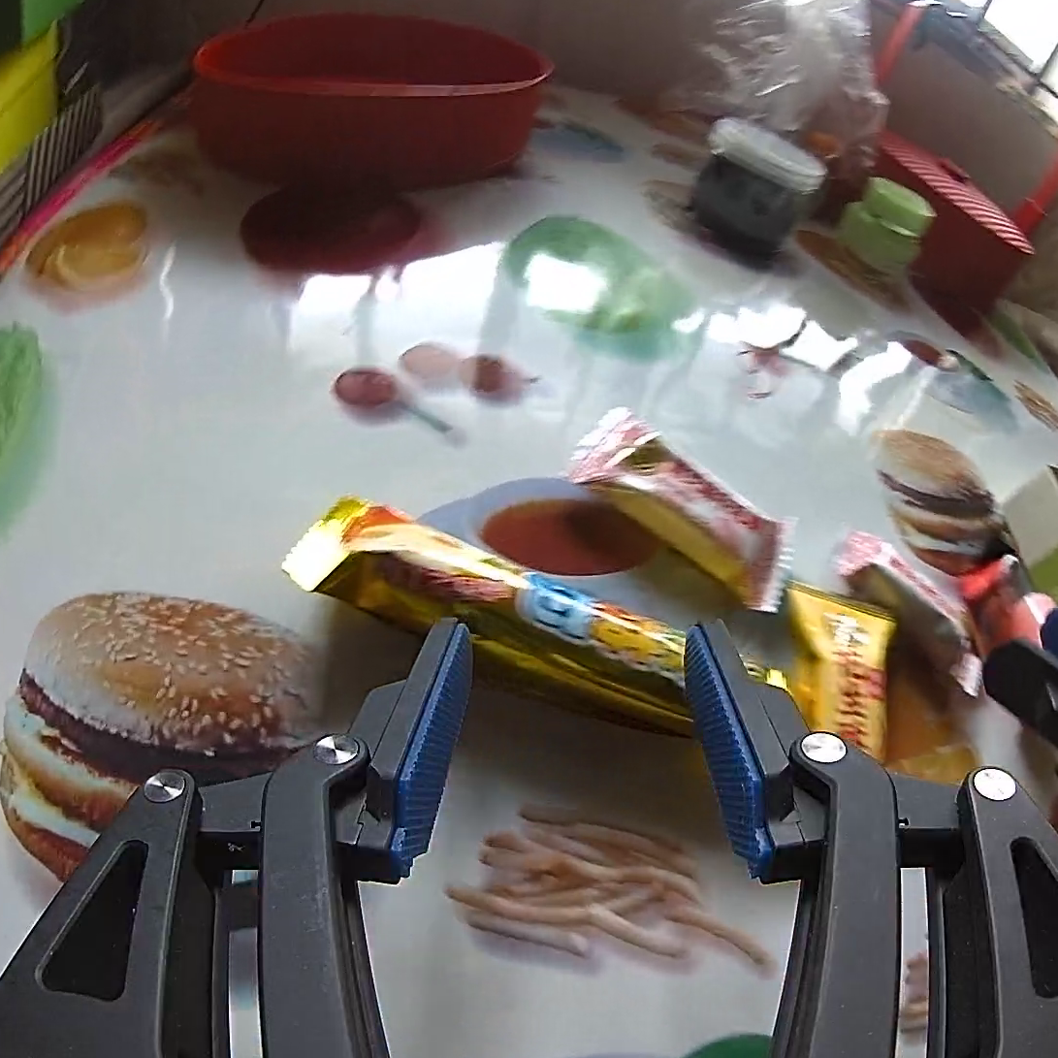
Question: With scissors working down from the picture's top, which of the yellow pack located at (845,677) or the red-white wafer pack located at (685,512) do they reach first?
Answer: the red-white wafer pack

Question: Sliding the yellow pack located at (845,677) straight sideways out of the frame, which way is the longer trip, right or left?
Answer: left

Question: If the gripper were directly over the long golden bar but should be over the red-white wafer pack located at (685,512), which way should it shift to correct the error, right or left?
Answer: right

Question: If I pad the canvas so the yellow pack located at (845,677) ends up centred, which side needs the extra padding, right or left?
Answer: right

Question: Compared with the red-white wafer pack located at (685,512), which side edge of the frame is the long golden bar farther from, right or left?
Answer: right

